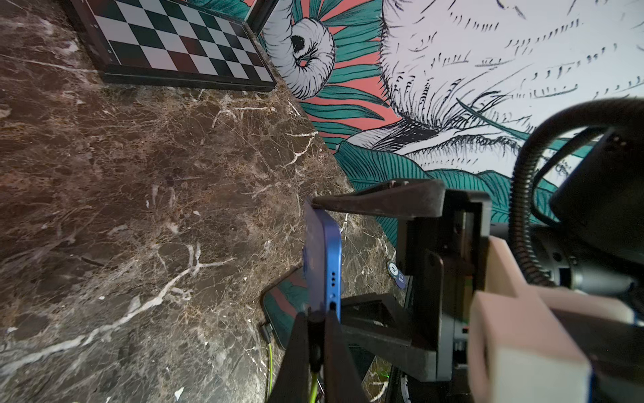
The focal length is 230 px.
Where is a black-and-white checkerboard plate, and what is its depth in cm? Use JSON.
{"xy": [157, 42], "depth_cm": 30.5}
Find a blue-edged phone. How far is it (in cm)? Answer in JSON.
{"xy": [323, 244], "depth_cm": 10.1}
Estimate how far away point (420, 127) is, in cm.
51.4
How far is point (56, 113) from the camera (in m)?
0.22
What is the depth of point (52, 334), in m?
0.17
